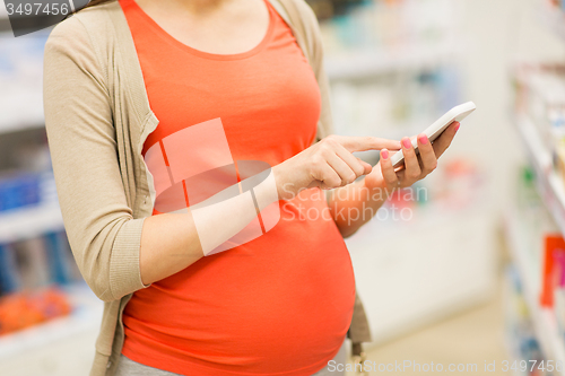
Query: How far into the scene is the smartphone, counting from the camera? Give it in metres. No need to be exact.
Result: ~0.97 meters
